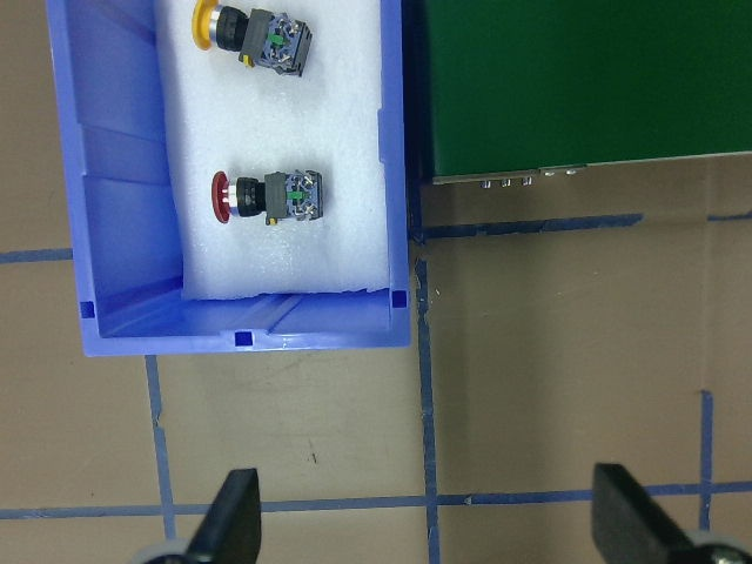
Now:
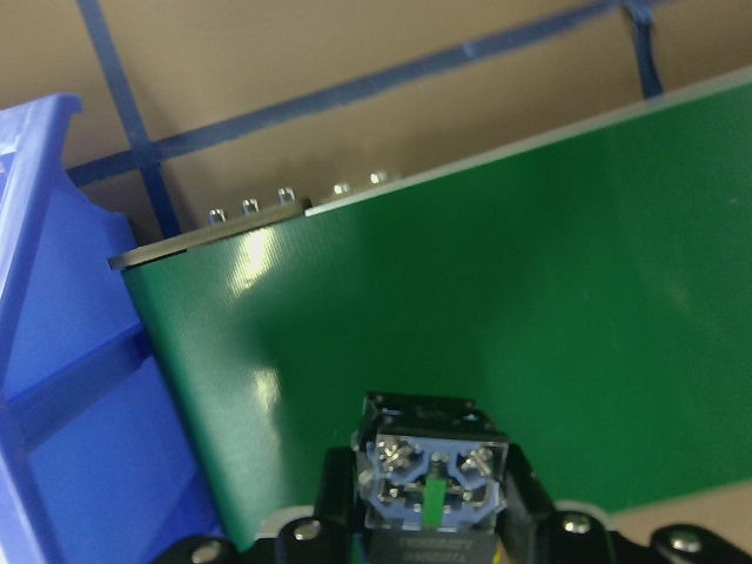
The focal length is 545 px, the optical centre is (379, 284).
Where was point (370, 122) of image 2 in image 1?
out of view
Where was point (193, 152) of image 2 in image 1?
out of view
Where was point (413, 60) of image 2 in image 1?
out of view
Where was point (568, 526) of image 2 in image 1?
on the gripper
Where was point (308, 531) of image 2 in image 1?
on the gripper
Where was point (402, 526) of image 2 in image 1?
on the gripper
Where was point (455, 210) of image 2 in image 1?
out of view
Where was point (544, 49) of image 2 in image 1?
out of view
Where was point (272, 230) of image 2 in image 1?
out of view
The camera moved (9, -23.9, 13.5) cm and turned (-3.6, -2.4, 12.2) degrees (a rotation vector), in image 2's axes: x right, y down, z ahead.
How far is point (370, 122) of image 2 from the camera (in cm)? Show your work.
Match in image 1: out of view, so can't triangulate
Depth by eye ≈ 26.7 cm
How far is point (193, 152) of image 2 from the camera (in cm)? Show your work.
Match in image 1: out of view, so can't triangulate
Depth by eye ≈ 27.2 cm
